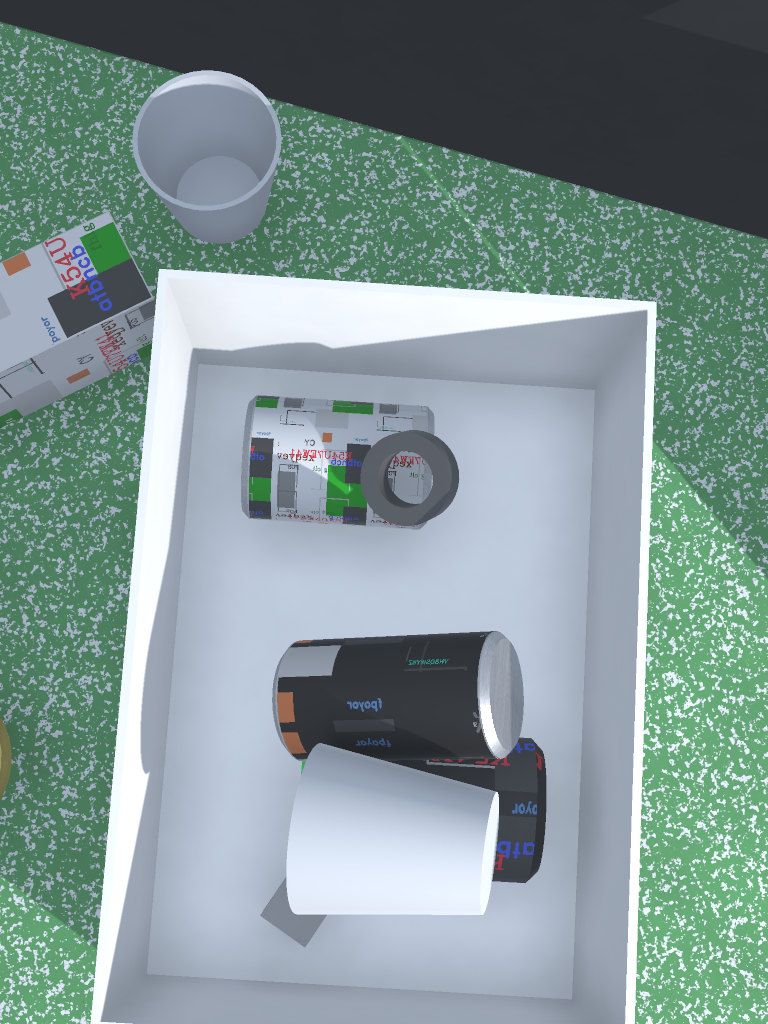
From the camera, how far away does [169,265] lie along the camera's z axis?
951mm

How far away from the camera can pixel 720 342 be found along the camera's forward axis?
95.1 centimetres

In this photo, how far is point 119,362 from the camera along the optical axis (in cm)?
92.4

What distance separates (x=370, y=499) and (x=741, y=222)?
0.841 m

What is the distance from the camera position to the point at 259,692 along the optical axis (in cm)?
90.3

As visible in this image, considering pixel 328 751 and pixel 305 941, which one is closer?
pixel 328 751

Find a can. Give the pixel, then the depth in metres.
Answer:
[401,696], 0.761 metres

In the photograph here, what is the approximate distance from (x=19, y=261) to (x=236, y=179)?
6.75 inches

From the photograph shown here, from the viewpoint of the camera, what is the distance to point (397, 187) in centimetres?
96.3

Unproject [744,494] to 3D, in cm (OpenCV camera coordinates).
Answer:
(22.7, -1.1, 93.5)

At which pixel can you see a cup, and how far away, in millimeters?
(209, 152), 955 millimeters

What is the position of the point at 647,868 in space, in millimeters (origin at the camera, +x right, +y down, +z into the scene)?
(158, 214, 894)

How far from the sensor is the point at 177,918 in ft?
2.885

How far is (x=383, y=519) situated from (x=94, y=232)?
235 millimetres

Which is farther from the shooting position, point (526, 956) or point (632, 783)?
point (526, 956)

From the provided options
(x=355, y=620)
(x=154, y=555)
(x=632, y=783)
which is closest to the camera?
(x=632, y=783)

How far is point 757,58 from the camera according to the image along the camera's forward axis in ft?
4.001

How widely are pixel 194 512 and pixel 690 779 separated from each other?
1.131 ft

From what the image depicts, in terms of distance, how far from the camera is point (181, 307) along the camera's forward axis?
0.822m
